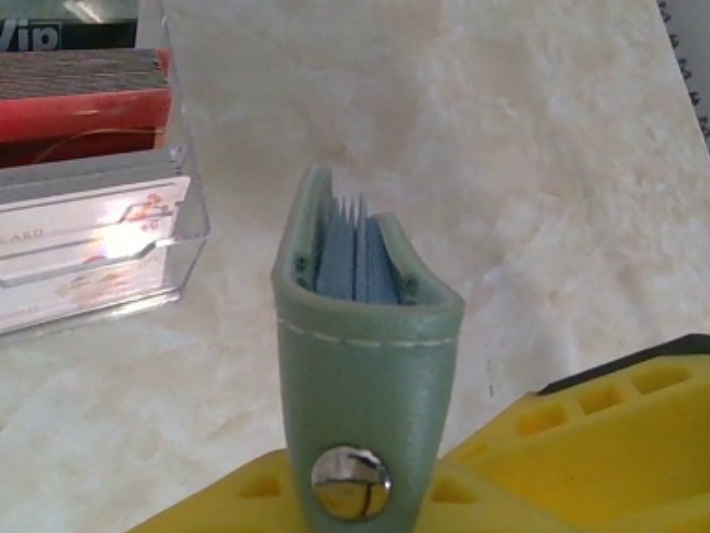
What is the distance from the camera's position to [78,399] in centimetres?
27.9

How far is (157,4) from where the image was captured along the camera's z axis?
32.8cm

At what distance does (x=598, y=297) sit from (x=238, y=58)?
27.5cm

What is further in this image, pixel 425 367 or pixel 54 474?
pixel 54 474

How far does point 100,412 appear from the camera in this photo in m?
0.283

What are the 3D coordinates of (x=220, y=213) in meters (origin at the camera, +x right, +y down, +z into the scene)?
(-0.062, -0.025, 0.332)

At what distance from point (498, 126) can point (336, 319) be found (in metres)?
0.419

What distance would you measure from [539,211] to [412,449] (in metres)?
0.417

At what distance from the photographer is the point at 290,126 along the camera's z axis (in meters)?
0.366

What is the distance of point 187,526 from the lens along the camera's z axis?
7.3cm

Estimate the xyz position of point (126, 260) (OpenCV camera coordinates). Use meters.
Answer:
(-0.087, -0.002, 0.274)

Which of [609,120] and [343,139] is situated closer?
[343,139]

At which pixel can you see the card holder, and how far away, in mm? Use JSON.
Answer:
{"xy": [364, 321], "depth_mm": 60}

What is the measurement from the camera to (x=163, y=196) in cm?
26.3

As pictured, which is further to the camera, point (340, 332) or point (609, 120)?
point (609, 120)

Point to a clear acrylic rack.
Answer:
(183, 229)

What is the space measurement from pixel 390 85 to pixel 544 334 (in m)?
0.174

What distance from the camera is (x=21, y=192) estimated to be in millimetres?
229

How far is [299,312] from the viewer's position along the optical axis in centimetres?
6.2
